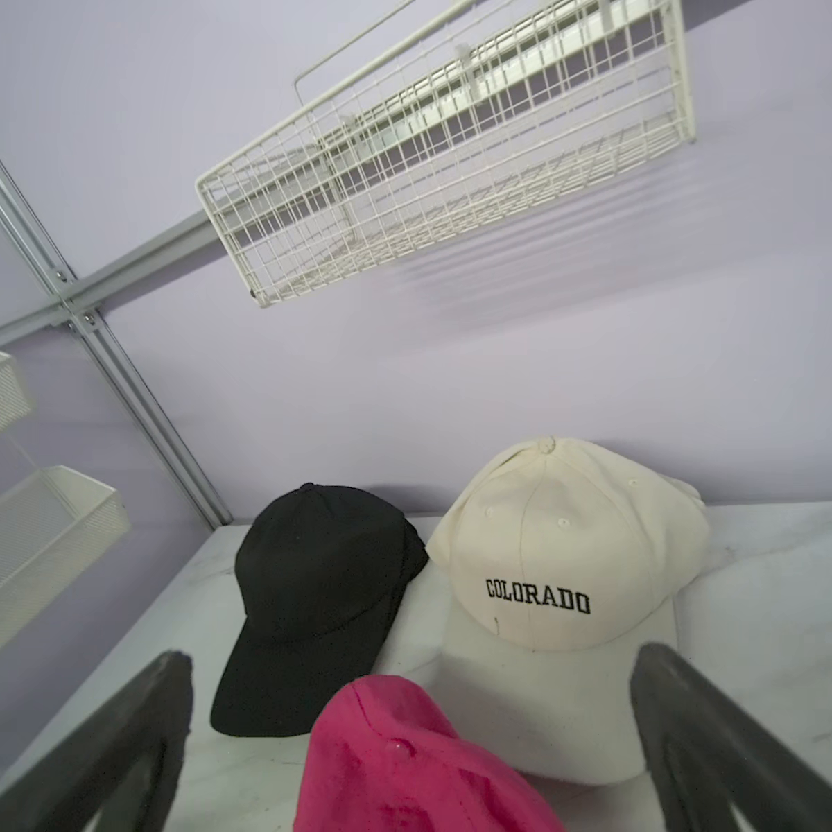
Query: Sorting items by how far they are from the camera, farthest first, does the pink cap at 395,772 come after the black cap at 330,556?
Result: yes
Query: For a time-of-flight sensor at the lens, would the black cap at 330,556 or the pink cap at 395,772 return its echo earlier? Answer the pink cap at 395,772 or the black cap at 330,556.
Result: the pink cap
